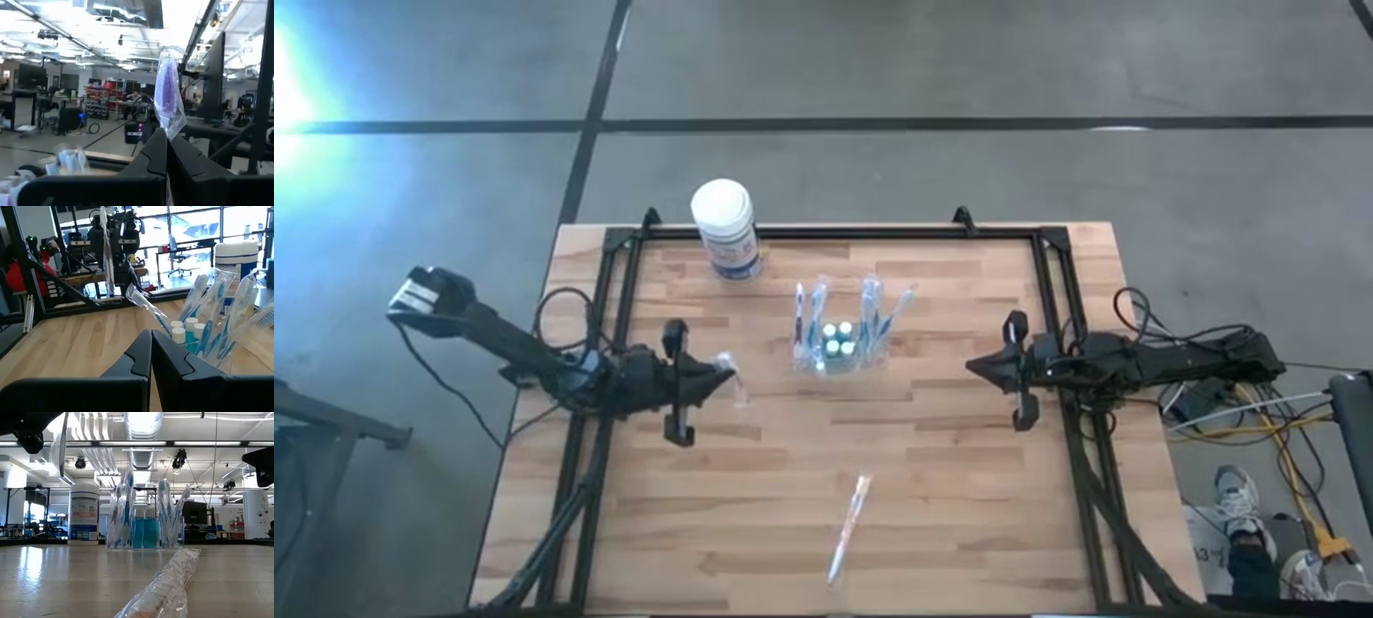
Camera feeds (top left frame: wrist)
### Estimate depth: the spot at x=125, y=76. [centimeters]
That's 521.1 cm.

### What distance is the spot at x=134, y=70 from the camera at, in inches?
The depth is 206.4 in.

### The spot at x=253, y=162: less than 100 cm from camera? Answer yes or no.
yes

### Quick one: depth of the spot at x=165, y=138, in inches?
Somewhere near 3.6 in.

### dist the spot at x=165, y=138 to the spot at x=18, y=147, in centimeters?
Just about 386.5 cm.

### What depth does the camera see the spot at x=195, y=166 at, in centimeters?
Approximately 6.3 cm.

